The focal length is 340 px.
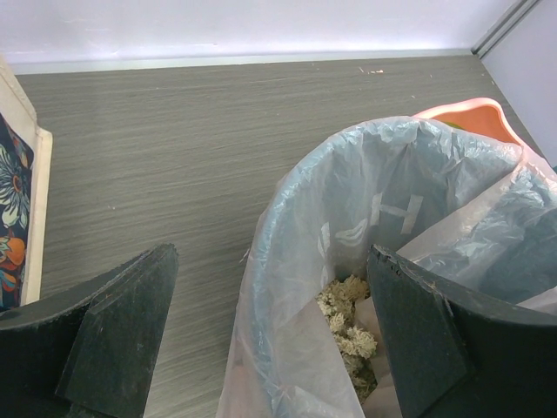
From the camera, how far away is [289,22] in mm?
586

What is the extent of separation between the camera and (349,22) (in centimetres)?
62.8

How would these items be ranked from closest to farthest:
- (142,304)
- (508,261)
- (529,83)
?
1. (142,304)
2. (508,261)
3. (529,83)

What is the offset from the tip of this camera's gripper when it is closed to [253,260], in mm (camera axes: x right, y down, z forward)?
(-8, 5, 7)

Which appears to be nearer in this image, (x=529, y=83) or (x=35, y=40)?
(x=35, y=40)

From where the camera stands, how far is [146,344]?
114 mm

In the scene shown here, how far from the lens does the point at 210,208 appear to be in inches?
18.21

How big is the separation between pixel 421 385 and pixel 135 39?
0.592 metres

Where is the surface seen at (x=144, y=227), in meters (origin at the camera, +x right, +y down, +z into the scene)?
(-0.170, 0.021, 0.429)

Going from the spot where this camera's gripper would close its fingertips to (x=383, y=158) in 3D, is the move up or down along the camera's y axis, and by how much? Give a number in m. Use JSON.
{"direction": "up", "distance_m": 0.053}

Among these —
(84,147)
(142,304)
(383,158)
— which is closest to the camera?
(142,304)

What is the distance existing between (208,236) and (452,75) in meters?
0.642

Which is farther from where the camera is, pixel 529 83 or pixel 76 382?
pixel 529 83

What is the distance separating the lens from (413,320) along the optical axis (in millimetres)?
101

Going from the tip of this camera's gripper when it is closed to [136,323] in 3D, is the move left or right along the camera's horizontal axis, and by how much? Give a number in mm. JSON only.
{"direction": "left", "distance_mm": 41}

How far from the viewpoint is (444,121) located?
44.2 cm

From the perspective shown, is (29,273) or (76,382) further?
(29,273)

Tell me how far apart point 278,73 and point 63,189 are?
1.272 feet

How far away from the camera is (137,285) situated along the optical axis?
0.345 feet

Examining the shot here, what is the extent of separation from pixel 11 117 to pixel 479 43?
92.5 centimetres

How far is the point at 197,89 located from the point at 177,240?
0.838 feet

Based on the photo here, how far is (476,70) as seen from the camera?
2.499 feet

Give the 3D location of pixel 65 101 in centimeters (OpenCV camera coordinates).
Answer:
(-29.9, -15.3, 47.3)

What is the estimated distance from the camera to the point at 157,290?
0.124 meters

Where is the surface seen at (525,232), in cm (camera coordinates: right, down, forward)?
(17.9, 1.6, 24.6)

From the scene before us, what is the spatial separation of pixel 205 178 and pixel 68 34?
0.288 meters

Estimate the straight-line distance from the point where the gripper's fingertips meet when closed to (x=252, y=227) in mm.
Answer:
319
